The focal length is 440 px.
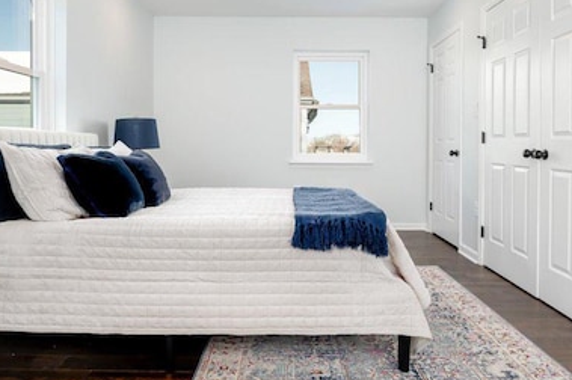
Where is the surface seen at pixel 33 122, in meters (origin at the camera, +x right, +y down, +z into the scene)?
(-1.74, -0.47, 2.97)

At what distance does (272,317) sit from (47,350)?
115cm

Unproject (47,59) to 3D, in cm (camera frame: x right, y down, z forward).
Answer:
(-168, -92, 299)

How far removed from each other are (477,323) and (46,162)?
239cm

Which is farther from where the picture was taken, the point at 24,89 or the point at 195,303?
the point at 24,89

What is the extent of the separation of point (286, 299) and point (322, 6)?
3.54 metres

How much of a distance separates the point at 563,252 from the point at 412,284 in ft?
4.03

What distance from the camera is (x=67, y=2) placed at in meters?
2.97

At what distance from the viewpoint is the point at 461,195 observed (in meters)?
4.04

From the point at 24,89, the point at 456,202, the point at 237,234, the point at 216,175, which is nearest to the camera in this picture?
the point at 237,234

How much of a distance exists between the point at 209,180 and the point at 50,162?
3.01 meters

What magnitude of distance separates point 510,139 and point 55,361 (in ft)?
10.0

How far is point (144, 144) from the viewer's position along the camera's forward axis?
3.84 m

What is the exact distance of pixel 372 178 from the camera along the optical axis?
511cm

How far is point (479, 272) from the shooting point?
11.3ft

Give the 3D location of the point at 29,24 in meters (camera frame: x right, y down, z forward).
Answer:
(-1.75, -1.13, 2.87)

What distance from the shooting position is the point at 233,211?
2292 mm

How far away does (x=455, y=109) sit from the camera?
414 cm

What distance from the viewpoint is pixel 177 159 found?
201 inches

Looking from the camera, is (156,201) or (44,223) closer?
(44,223)

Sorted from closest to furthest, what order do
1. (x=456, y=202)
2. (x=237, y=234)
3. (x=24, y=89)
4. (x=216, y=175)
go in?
1. (x=237, y=234)
2. (x=24, y=89)
3. (x=456, y=202)
4. (x=216, y=175)

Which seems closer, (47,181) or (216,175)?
(47,181)

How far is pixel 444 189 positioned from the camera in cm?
452
